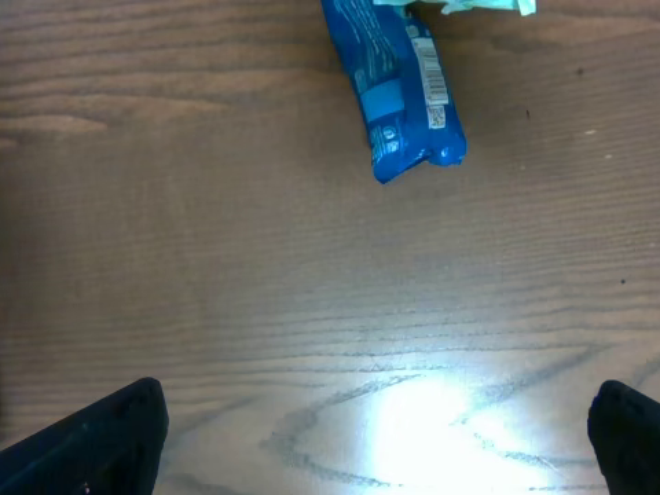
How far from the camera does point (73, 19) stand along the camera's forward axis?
289 mm

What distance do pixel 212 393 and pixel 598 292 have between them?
24.8 centimetres

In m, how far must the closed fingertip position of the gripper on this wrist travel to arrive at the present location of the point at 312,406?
0.201

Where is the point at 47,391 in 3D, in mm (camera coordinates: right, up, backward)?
(-183, -94, -307)

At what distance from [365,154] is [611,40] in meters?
0.159

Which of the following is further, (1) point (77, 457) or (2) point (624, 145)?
(2) point (624, 145)

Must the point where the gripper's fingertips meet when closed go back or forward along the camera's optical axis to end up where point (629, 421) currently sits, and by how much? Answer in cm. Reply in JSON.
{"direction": "back", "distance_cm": 1.8}

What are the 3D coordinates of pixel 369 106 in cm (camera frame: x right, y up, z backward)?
(2.1, 7.5, -23.7)

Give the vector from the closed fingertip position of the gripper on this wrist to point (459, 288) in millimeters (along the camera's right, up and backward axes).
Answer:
(71, 9, -171)

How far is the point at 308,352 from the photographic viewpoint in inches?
11.07

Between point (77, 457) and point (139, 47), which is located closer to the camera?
point (77, 457)

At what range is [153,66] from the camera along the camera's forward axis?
28.4 centimetres

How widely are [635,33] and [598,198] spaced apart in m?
0.098

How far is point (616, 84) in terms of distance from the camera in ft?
0.806

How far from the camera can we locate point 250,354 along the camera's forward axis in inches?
11.28

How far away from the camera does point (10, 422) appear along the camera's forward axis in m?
0.313

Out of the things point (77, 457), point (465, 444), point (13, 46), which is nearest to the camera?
point (77, 457)

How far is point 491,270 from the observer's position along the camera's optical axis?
0.262 meters

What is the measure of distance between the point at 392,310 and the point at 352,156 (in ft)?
0.317

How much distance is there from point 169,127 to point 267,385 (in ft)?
0.563

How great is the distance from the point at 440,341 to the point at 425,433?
2.35 inches

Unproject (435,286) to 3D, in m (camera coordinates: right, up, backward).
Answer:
(0.064, -0.024, -0.268)

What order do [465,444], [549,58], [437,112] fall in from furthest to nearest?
[465,444] > [549,58] > [437,112]

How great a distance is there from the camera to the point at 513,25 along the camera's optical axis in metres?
0.252

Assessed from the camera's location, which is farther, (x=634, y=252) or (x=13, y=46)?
(x=13, y=46)

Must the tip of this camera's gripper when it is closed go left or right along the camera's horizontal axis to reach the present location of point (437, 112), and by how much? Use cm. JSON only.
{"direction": "right", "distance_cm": 4.8}

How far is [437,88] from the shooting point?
0.752ft
